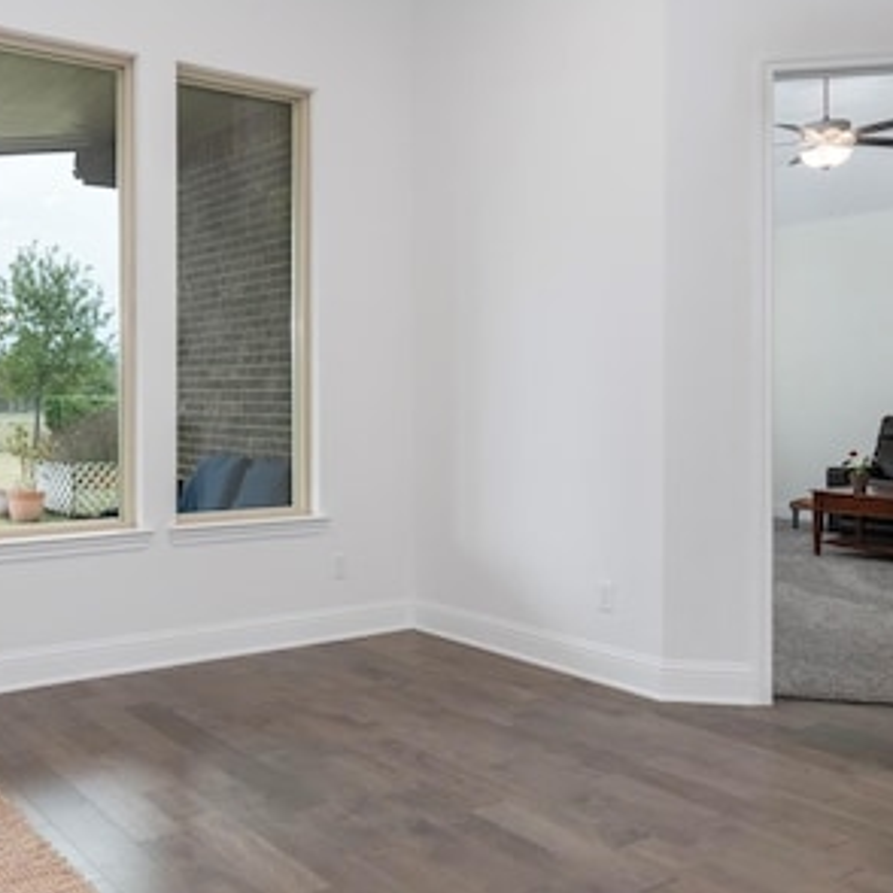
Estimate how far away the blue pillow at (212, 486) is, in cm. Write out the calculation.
Opposite edges: (180, 512), (247, 459)
True size ≈ 38.3 cm
Apparent size = √((247 - 180)² + (512 - 459)²) = 85 px
Focal length ≈ 1070 px
Distance = focal length · true size / apparent size = 1070 · 38.3 / 85 = 482.1 cm
